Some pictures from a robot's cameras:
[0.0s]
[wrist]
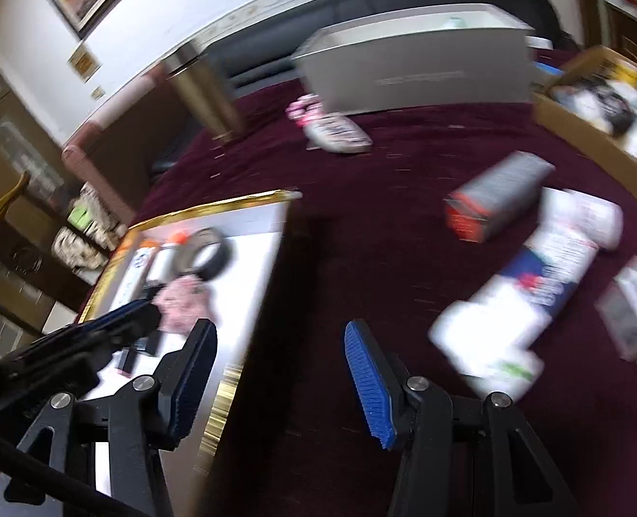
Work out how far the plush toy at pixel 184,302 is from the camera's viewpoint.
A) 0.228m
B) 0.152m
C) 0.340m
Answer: A
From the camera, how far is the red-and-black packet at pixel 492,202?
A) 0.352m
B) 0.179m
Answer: B
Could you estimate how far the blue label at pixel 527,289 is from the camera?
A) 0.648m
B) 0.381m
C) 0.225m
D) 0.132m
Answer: D
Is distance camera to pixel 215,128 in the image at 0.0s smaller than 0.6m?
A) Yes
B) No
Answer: A
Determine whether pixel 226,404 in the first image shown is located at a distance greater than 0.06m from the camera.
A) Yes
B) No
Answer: A
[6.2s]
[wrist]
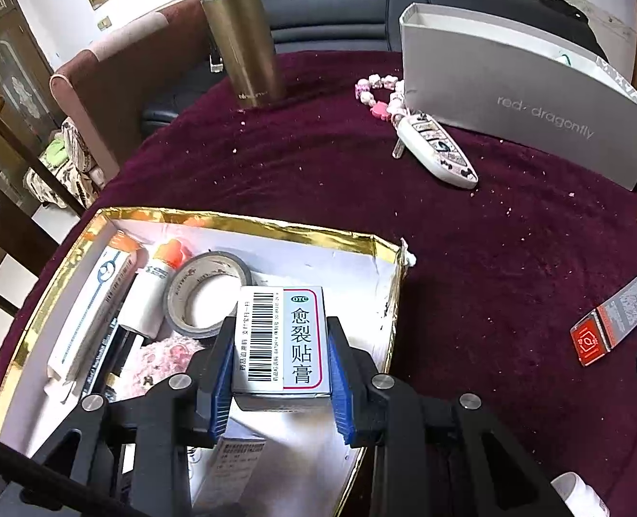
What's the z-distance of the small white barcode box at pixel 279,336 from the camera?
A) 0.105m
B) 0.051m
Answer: A
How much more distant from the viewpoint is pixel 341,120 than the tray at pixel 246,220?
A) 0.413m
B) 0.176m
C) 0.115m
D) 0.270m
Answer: C
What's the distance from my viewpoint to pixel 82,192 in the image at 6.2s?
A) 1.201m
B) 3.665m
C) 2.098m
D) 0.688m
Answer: A
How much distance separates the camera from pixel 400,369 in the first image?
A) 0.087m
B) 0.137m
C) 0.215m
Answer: A
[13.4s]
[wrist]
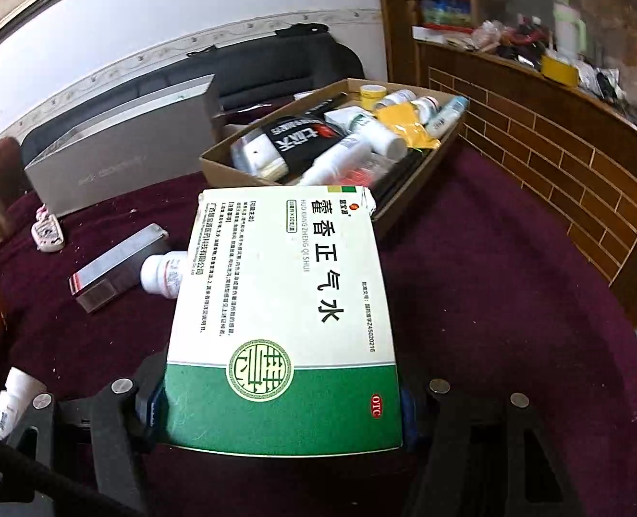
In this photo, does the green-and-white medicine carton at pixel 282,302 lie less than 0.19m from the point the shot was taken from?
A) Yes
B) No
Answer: A
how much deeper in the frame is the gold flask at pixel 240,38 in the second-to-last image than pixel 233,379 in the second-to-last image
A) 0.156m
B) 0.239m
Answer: A
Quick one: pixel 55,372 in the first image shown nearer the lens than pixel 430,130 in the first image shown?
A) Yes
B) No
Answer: A
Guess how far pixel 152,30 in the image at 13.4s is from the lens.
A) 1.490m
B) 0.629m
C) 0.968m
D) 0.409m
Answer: C
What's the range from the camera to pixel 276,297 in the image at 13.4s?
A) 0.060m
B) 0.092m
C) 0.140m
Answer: B
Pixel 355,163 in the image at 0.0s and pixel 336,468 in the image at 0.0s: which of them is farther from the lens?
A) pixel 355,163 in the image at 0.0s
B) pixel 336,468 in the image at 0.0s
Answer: A
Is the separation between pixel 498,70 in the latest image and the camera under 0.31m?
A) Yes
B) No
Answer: B
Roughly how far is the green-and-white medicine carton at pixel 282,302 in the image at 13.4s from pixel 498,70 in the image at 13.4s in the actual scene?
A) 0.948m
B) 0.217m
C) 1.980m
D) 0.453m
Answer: A
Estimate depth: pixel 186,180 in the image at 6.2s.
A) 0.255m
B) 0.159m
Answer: A
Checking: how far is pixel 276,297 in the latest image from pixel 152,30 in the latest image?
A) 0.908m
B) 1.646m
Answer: B
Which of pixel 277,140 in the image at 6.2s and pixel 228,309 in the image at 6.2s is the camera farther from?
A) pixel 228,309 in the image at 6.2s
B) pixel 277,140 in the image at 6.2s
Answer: B
